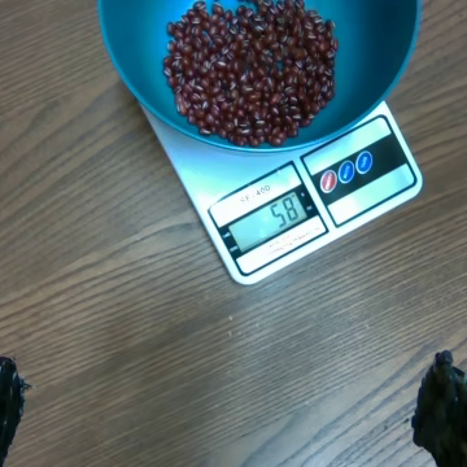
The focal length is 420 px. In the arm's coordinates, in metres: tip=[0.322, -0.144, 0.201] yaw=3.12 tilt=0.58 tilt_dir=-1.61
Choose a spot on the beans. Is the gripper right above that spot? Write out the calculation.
Beans: at (252, 70)
Where the gripper would land: (222, 317)
Offset right in the image ≈ 0.018 m
Offset up in the image ≈ 0.160 m
Image right, in the arm's axes = (cos(yaw), sin(yaw)) = (cos(3.12), sin(3.12)) = (-1.000, 0.022)
Image up, in the arm's axes = (-sin(yaw), cos(yaw)) = (-0.022, -1.000)
Move = offset right × image right + offset up × image up = 0.018 × (-1.000, 0.022) + 0.160 × (-0.022, -1.000) = (-0.022, -0.160) m
New position = tip + move = (0.322, -0.144) + (-0.022, -0.160) = (0.300, -0.304) m
Distance to move = √((-0.022)² + (-0.160)²) = 0.162 m
Lined up (within 0.02 m)? 0.162 ≥ 0.02, so no
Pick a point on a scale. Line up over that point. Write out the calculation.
Scale: at (201, 175)
Where the gripper would land: (222, 317)
Offset right in the image ≈ -0.016 m
Offset up in the image ≈ 0.098 m
Image right, in the arm's axes = (cos(yaw), sin(yaw)) = (cos(3.12), sin(3.12)) = (-1.000, 0.022)
Image up, in the arm's axes = (-sin(yaw), cos(yaw)) = (-0.022, -1.000)
Move = offset right × image right + offset up × image up = -0.016 × (-1.000, 0.022) + 0.098 × (-0.022, -1.000) = (0.014, -0.098) m
New position = tip + move = (0.322, -0.144) + (0.014, -0.098) = (0.336, -0.242) m
Distance to move = √(0.014² + (-0.098)²) = 0.099 m
Already lined up (within 0.02 m)? 0.099 ≥ 0.02, so no
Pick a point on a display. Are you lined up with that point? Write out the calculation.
Display: at (274, 210)
Where the gripper would land: (222, 317)
Offset right in the image ≈ 0.034 m
Offset up in the image ≈ 0.074 m
Image right, in the arm's axes = (cos(yaw), sin(yaw)) = (cos(3.12), sin(3.12)) = (-1.000, 0.022)
Image up, in the arm's axes = (-sin(yaw), cos(yaw)) = (-0.022, -1.000)
Move = offset right × image right + offset up × image up = 0.034 × (-1.000, 0.022) + 0.074 × (-0.022, -1.000) = (-0.036, -0.073) m
New position = tip + move = (0.322, -0.144) + (-0.036, -0.073) = (0.286, -0.217) m
Distance to move = √((-0.036)² + (-0.073)²) = 0.081 m
Lined up (within 0.02 m)? 0.081 ≥ 0.02, so no
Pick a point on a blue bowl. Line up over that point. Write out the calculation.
Blue bowl: at (129, 53)
Where the gripper would land: (222, 317)
Offset right in the image ≈ -0.055 m
Offset up in the image ≈ 0.153 m
Image right, in the arm's axes = (cos(yaw), sin(yaw)) = (cos(3.12), sin(3.12)) = (-1.000, 0.022)
Image up, in the arm's axes = (-sin(yaw), cos(yaw)) = (-0.022, -1.000)
Move = offset right × image right + offset up × image up = -0.055 × (-1.000, 0.022) + 0.153 × (-0.022, -1.000) = (0.052, -0.154) m
New position = tip + move = (0.322, -0.144) + (0.052, -0.154) = (0.374, -0.298) m
Distance to move = √(0.052² + (-0.154)²) = 0.163 m
Already lined up (within 0.02 m)? 0.163 ≥ 0.02, so no
